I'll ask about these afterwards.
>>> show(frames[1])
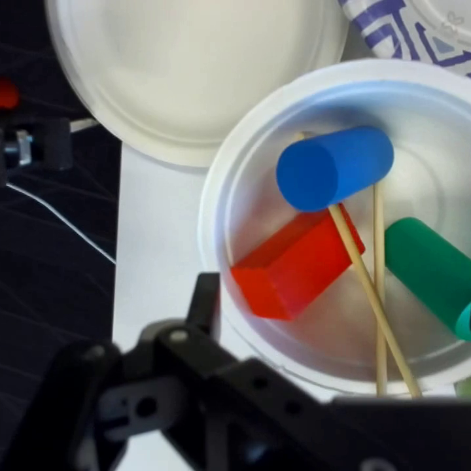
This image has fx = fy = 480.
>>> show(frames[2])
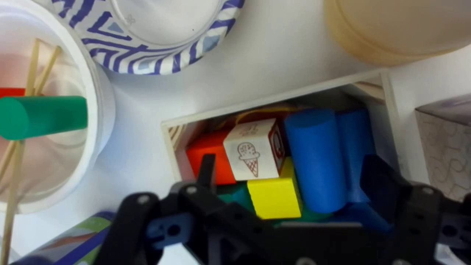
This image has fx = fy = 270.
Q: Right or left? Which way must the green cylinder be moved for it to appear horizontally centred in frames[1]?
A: Left.
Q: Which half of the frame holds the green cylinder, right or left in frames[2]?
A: Left.
